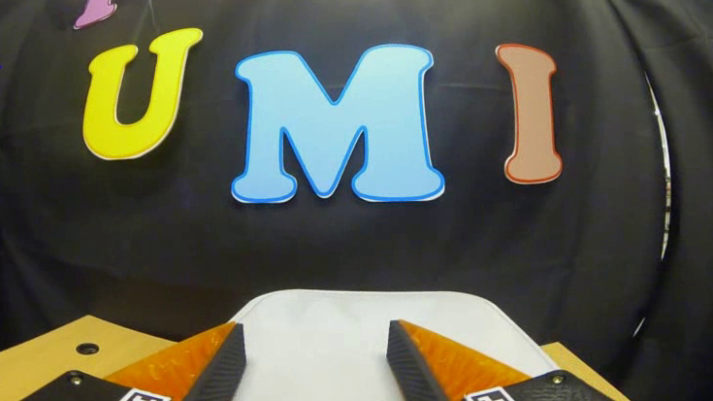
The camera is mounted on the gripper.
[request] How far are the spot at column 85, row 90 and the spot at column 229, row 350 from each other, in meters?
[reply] 0.757m
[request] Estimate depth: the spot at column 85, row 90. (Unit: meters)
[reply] 0.463m
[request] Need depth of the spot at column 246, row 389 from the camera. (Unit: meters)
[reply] 0.109m
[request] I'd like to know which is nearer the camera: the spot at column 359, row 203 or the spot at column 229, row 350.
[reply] the spot at column 229, row 350
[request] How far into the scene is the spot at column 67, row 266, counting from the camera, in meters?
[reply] 0.475m
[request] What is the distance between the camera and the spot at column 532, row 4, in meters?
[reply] 0.482m
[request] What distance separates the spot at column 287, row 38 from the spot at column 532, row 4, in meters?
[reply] 0.565m
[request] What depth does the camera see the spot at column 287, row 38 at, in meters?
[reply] 0.477m
